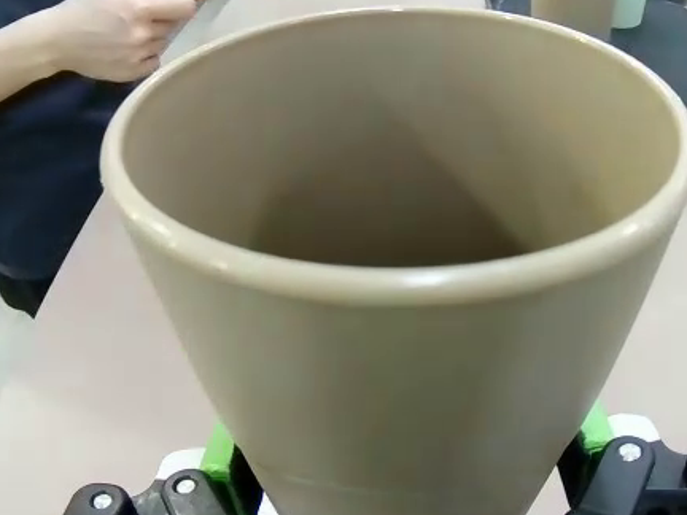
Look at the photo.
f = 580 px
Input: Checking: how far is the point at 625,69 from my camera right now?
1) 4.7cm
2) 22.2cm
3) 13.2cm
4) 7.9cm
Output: 4
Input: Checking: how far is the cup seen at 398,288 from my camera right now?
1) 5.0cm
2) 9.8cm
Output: 1
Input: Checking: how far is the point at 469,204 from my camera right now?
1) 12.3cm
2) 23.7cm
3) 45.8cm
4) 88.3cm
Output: 1
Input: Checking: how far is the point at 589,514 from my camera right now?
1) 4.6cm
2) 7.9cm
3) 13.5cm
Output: 2
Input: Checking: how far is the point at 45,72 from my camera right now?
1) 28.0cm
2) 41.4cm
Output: 2
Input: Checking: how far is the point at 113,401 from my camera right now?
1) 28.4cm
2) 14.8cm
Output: 1
